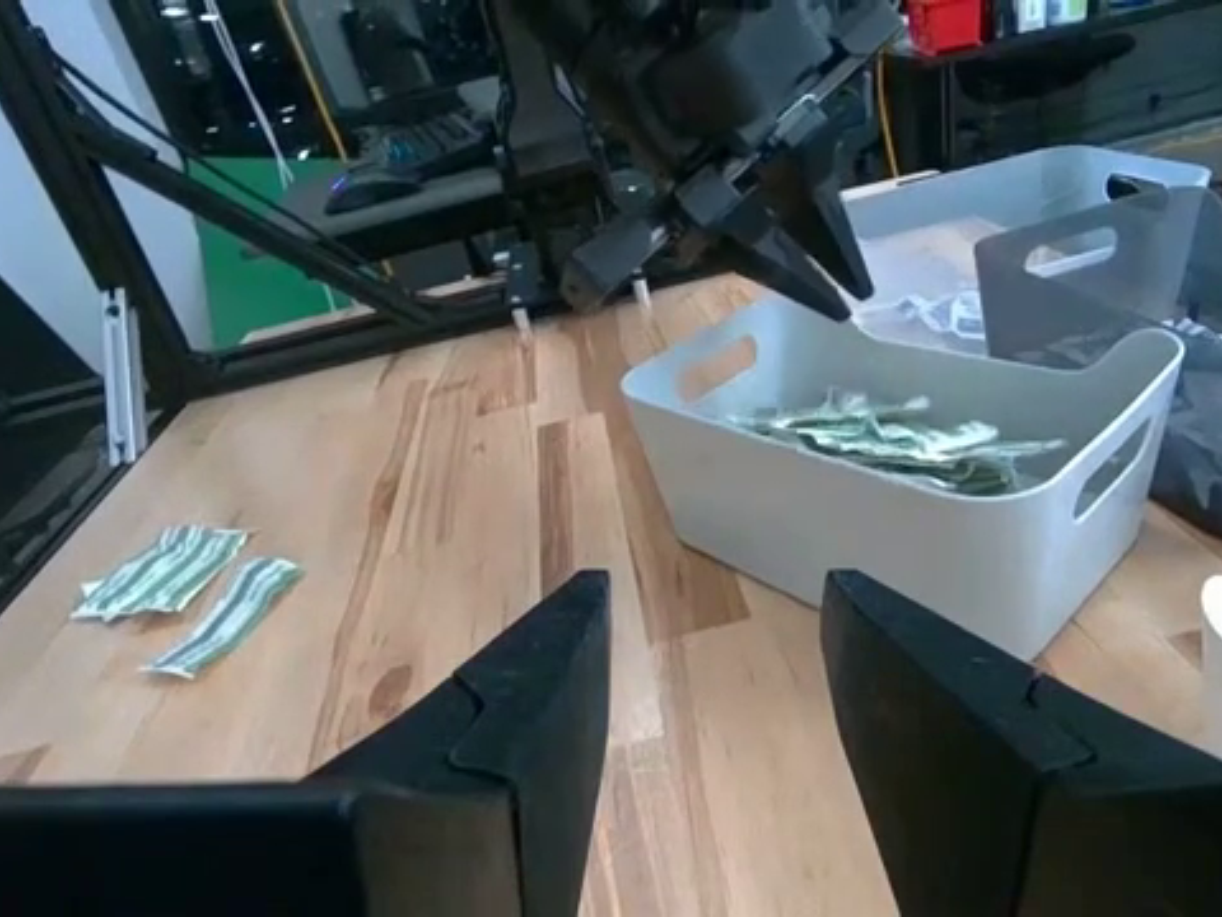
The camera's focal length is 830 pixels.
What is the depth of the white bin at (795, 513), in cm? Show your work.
Actual size ≈ 19.8 cm
Edge pixels: (646, 455), (1143, 498)
Size in pixels = sqrt((1143 - 646)^2 + (498 - 455)^2) = 499 px
Depth = focal length * actual size / size in pixels = 830 * 19.8 / 499 = 32.9 cm
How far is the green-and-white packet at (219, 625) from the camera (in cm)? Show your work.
Actual size ≈ 7.9 cm
Edge pixels: (174, 673), (282, 562)
Size in pixels = sqrt((282 - 174)^2 + (673 - 562)^2) = 155 px
Depth = focal length * actual size / size in pixels = 830 * 7.9 / 155 = 42.3 cm
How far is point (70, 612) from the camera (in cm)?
46.3
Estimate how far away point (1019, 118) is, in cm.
341.0
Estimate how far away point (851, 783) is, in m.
0.265
